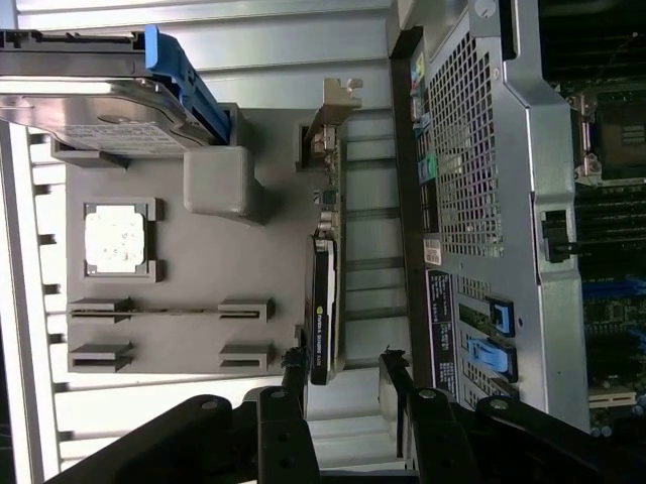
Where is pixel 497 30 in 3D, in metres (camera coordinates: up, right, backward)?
(0.089, 0.072, -0.162)

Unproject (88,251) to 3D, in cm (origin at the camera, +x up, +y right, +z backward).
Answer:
(-0.3, -17.4, -29.4)

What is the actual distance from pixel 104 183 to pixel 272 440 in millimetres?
291

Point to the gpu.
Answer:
(323,304)

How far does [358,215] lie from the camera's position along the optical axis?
31.8 centimetres

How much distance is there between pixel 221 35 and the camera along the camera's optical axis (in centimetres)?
31.3

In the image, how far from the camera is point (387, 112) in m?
0.315

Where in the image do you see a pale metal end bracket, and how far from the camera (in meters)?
(338,101), 0.191 meters

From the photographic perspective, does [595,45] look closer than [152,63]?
No

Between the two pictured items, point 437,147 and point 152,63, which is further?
point 437,147

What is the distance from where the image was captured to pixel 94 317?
28.6cm

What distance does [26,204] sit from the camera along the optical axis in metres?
0.314

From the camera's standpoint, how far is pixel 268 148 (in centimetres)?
30.9

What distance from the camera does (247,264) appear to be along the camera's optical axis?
31.1 cm

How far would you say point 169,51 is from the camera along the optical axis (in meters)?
0.157

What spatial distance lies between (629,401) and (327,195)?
0.897ft

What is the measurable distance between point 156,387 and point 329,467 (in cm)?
15.4

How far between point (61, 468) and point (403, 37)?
42.3cm
